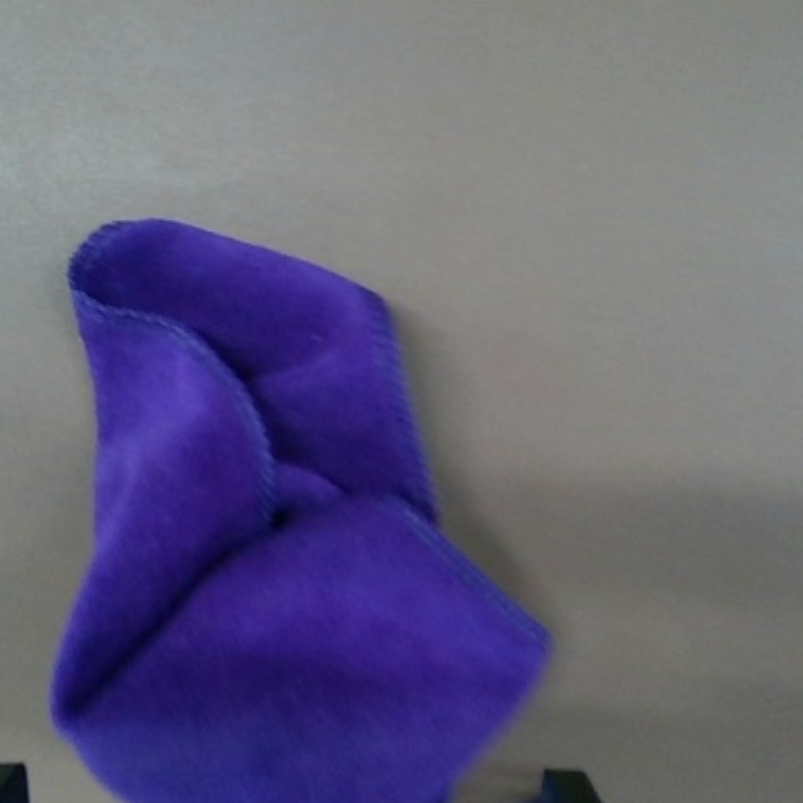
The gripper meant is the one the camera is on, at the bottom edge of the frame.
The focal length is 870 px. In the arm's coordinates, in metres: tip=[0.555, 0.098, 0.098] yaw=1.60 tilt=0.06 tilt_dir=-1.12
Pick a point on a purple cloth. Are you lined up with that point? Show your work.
Purple cloth: at (289, 664)
Where the gripper would land: (319, 674)
Error right in the image ≈ -0.007 m
Error up in the image ≈ 0.003 m
Image right, in the arm's axes = (cos(yaw), sin(yaw)) = (cos(1.60), sin(1.60)) = (-0.029, 1.000)
Image up, in the arm's axes = (-sin(yaw), cos(yaw)) = (-1.000, -0.029)
Move = error right × image right + error up × image up = -0.007 × (-0.029, 1.000) + 0.003 × (-1.000, -0.029) = (-0.003, -0.007) m
Goal = tip + move = (0.555, 0.098) + (-0.003, -0.007) = (0.552, 0.091) m
Length of the move = √((-0.003)² + (-0.007)²) = 0.008 m
Lined up (within 0.02 m)? 0.008 < 0.02, so yes
